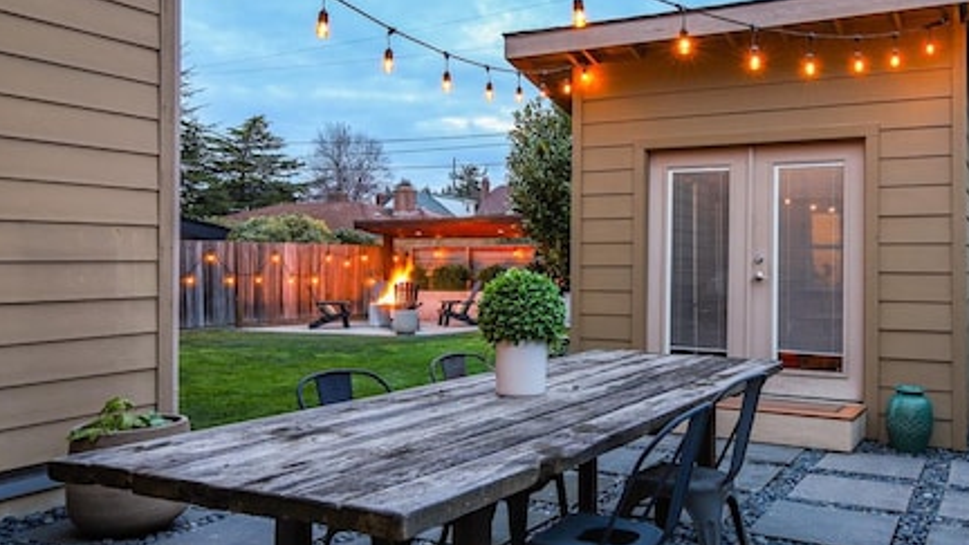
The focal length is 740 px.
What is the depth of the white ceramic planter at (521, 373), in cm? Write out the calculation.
Edges: (521, 342), (521, 397)
True span ≈ 18.1 cm
Span in the image = 397 − 342 = 55 px
Distance = focal length × true span ÷ span in the image = 740 × 18.1 ÷ 55 = 243.5 cm
